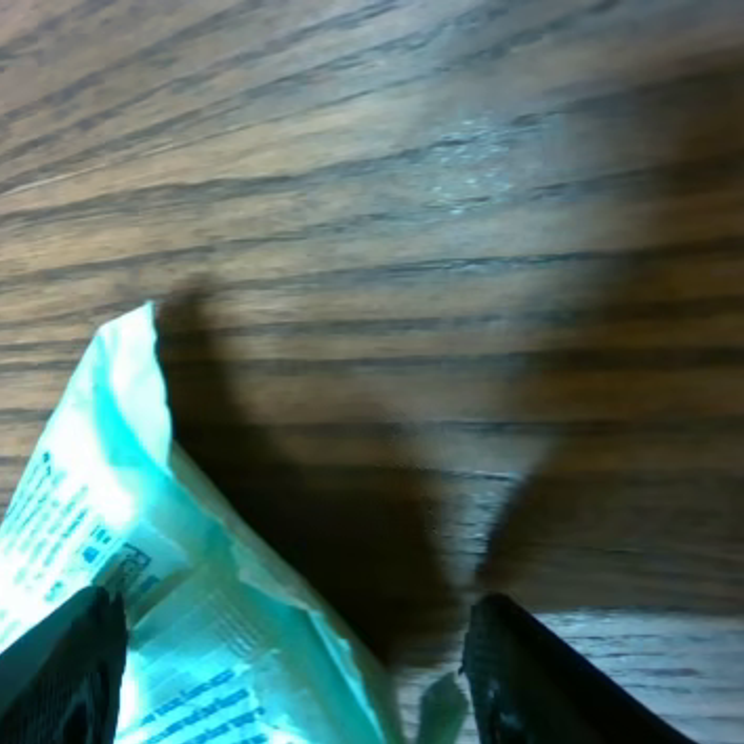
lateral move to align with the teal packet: left by 0.6 cm
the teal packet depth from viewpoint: 9.5 cm
